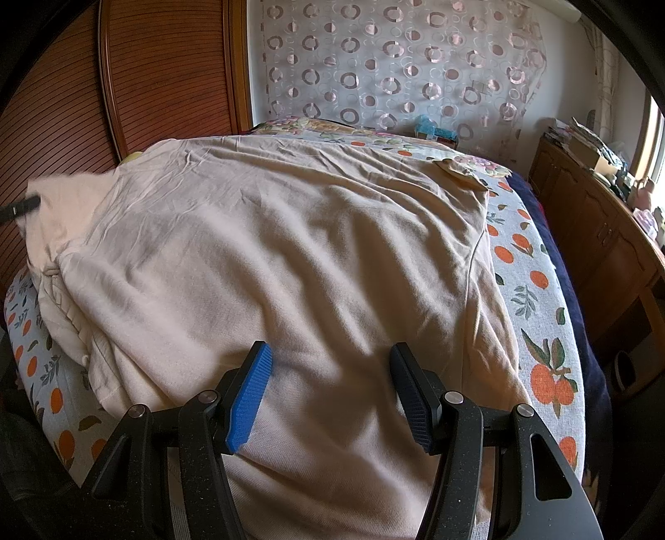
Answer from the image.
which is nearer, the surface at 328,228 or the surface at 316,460 The surface at 316,460 is nearer.
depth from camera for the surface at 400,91 Estimated at 141.3 centimeters.
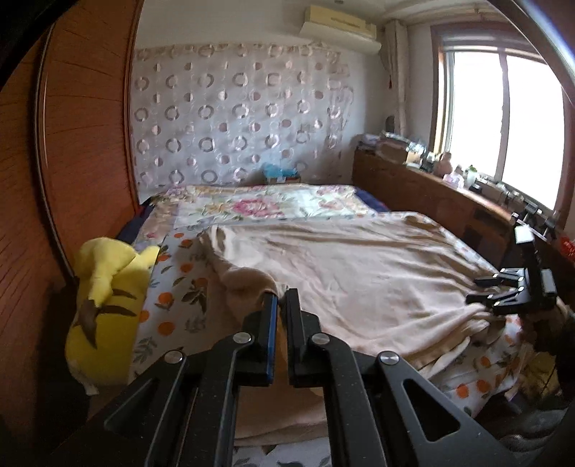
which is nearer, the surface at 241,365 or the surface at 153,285 The surface at 241,365 is nearer.
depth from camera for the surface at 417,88 Estimated at 149.6 centimeters.
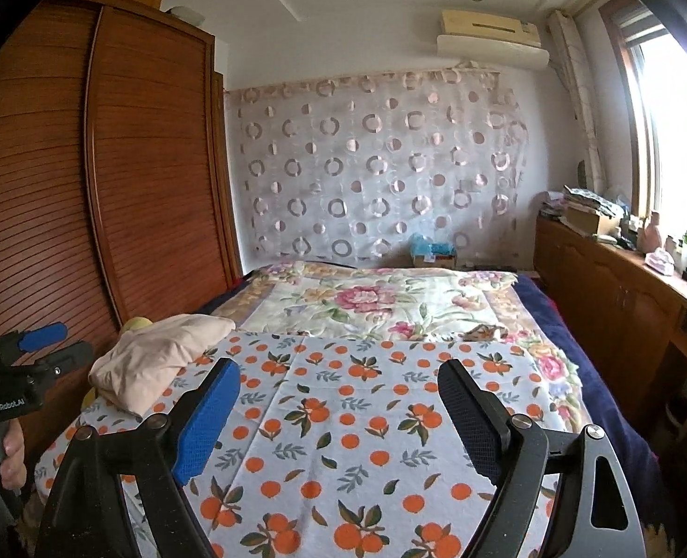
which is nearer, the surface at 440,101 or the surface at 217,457 The surface at 217,457 is nearer.
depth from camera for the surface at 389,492 Estimated at 21.2 centimeters.
